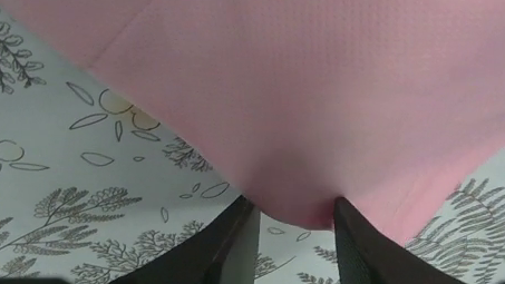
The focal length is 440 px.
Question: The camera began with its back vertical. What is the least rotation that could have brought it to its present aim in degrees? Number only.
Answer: 52

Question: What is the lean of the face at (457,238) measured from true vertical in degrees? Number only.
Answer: 90

